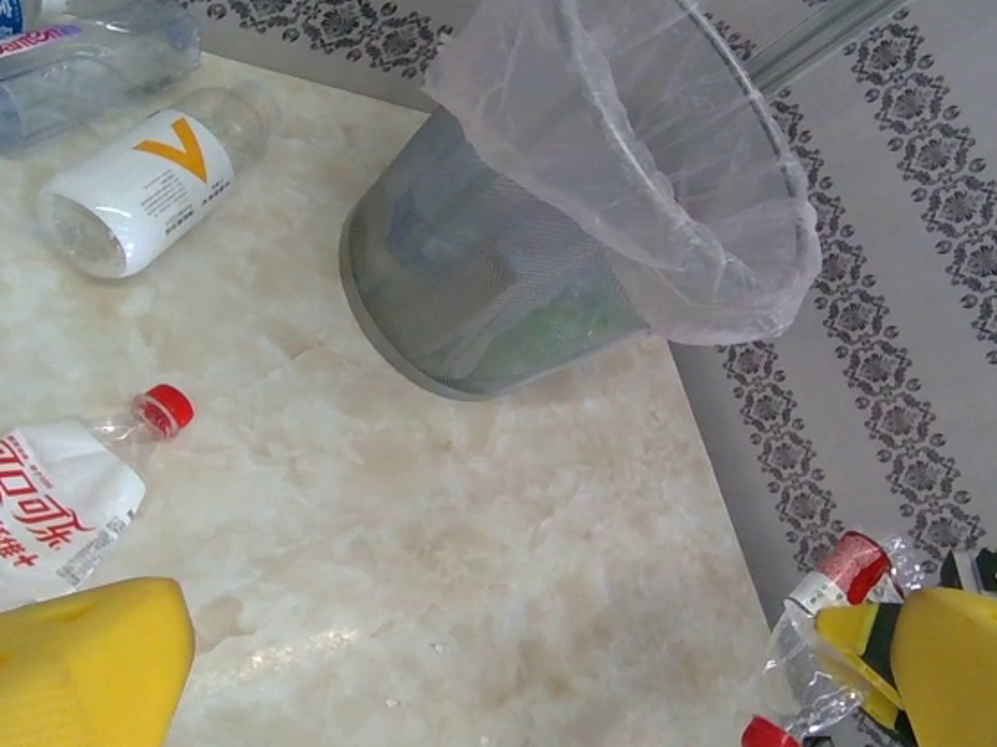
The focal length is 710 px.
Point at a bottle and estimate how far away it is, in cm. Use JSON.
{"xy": [123, 206], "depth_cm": 39.8}
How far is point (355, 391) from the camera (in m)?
0.54
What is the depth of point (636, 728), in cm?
60.3
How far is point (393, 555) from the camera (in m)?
0.51
